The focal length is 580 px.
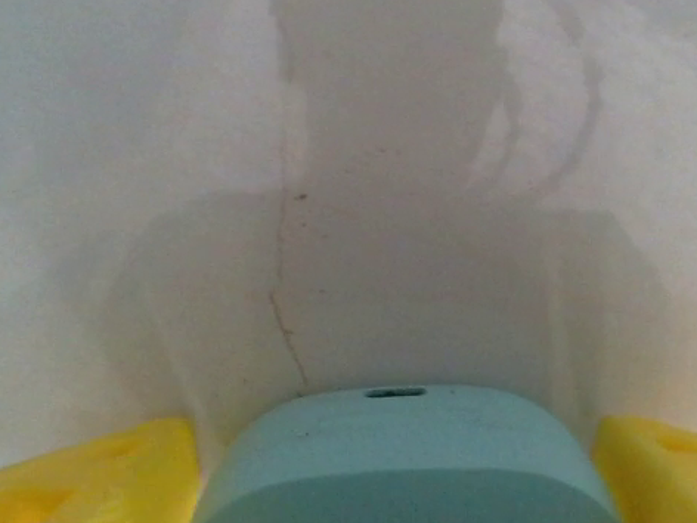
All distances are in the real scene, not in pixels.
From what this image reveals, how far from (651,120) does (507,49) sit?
22mm

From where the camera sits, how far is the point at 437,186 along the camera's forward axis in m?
0.08

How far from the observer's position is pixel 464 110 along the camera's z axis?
7.7cm

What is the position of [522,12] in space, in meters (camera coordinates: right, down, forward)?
(0.023, -0.032, 0.072)

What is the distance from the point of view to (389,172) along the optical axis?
0.08 metres

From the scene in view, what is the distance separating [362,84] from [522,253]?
3.3 centimetres

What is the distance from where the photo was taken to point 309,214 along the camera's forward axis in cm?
8.3

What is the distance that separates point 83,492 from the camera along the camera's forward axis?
68 mm

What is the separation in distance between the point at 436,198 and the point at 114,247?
4.7cm

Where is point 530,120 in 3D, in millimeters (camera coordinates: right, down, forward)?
(25, -19, 77)

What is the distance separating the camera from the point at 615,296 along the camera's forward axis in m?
0.09

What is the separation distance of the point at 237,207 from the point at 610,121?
0.05 meters

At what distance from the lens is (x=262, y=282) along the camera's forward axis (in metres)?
0.09

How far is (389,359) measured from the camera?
0.297 ft

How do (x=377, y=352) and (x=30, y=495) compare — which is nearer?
(x=30, y=495)

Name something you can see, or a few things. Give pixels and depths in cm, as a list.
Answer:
- rounded light-blue plastic charging case (408, 482): 6.7 cm
